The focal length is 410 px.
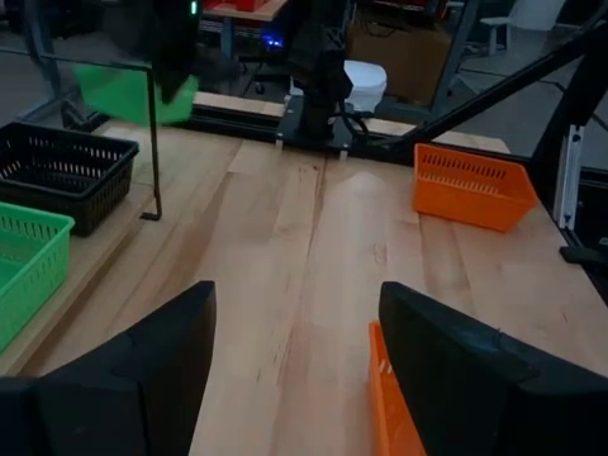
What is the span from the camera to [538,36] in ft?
13.95

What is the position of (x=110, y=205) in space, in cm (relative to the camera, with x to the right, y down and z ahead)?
(-19.9, -2.3, 40.6)

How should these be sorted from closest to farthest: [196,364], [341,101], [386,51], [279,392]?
[196,364]
[279,392]
[341,101]
[386,51]

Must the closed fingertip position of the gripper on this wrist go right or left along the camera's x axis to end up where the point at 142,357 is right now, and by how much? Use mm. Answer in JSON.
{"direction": "left", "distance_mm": 26}

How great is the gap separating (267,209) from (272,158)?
0.467 ft

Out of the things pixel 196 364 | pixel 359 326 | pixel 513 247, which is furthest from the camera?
pixel 513 247

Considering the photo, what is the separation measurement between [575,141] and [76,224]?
0.67m

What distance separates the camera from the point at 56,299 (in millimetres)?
314

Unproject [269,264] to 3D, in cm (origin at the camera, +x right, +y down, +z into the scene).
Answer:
(-4.0, 4.0, 45.6)

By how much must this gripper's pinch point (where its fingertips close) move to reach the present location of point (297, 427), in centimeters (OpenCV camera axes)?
(-0.6, 13.2, 20.2)

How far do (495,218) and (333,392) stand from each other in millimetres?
350

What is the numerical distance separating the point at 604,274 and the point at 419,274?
0.825ft

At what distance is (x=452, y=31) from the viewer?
230.2 centimetres

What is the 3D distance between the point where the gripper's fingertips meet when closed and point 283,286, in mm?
324

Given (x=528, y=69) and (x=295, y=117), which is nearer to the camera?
(x=528, y=69)

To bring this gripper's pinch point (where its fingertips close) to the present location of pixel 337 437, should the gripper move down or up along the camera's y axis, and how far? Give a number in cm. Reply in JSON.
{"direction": "down", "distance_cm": 13.9}

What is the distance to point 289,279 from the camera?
44.0 cm

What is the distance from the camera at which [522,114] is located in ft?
11.88

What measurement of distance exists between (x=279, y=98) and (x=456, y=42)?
1472mm

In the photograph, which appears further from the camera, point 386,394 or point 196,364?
point 386,394

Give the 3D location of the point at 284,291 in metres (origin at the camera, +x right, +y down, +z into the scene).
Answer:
(-0.021, 0.066, 0.425)

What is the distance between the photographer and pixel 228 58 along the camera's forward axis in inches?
17.56

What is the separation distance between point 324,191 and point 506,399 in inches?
21.23

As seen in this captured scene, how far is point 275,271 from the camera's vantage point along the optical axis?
448 mm

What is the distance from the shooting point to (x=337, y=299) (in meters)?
0.43

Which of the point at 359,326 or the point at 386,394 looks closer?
the point at 386,394

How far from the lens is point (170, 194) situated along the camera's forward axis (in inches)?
21.05
